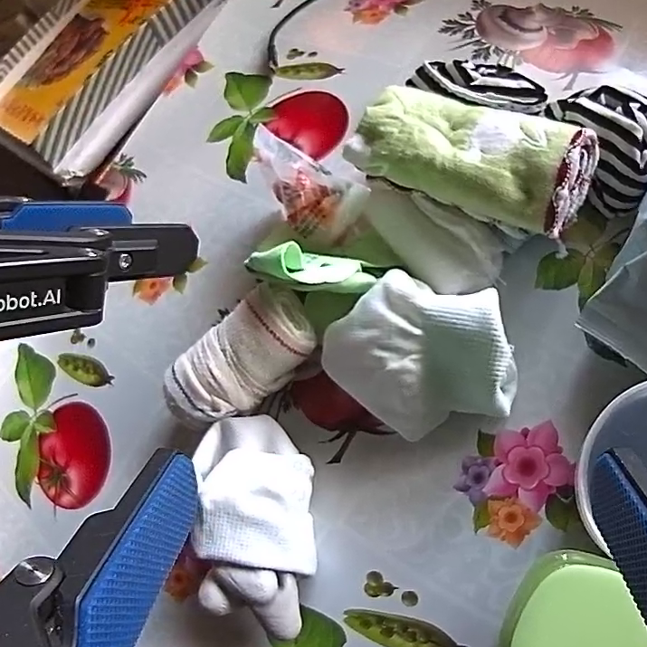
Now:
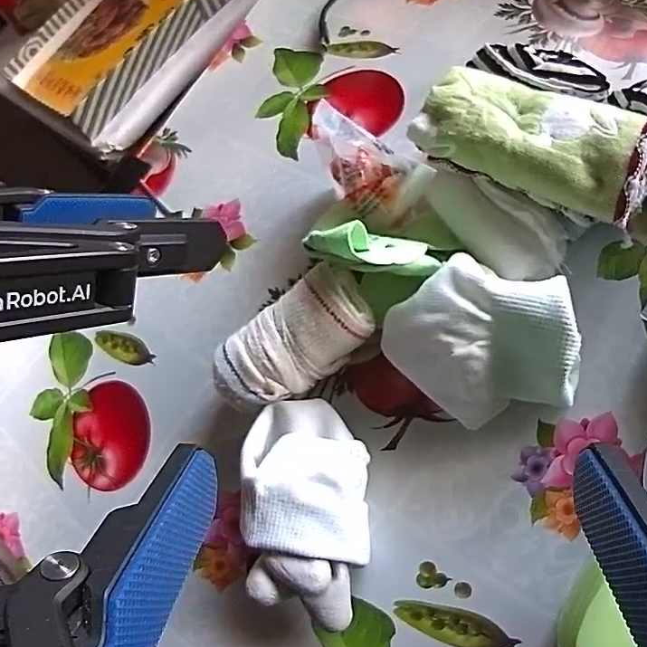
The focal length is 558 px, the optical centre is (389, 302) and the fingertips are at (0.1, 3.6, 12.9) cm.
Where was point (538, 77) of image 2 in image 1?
[475, 92]
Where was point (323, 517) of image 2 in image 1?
[267, 528]
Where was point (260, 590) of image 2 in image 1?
[211, 600]
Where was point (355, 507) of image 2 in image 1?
[299, 519]
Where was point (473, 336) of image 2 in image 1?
[405, 350]
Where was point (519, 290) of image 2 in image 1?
[449, 304]
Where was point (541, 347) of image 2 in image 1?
[472, 359]
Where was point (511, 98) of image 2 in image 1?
[443, 115]
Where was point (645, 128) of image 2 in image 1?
[574, 138]
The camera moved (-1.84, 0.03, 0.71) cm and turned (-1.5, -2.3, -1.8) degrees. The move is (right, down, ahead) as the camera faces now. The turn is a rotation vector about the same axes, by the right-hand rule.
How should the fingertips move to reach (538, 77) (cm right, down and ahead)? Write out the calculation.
Match in image 1: (475, 92)
Lens distortion: too large to triangulate
Depth by eye: about 28.0 cm
Right of the camera: about 8.2 cm
Down from the camera: about -12.3 cm
From the fingertips = (right, down, depth) - fingertips = (8.2, -12.3, 28.0) - (0.1, 3.6, 12.9) = (8.1, -15.9, 15.1) cm
Between the fingers? no
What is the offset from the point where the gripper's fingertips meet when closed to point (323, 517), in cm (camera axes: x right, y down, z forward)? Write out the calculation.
Match in image 1: (267, 528)
Lens distortion: too large to triangulate
Depth by eye: about 21.2 cm
Right of the camera: about -2.7 cm
Down from the camera: about 8.7 cm
From the fingertips = (right, down, depth) - fingertips = (-2.7, 8.7, 21.2) - (0.1, 3.6, 12.9) = (-2.8, 5.1, 8.3) cm
Between the fingers? no
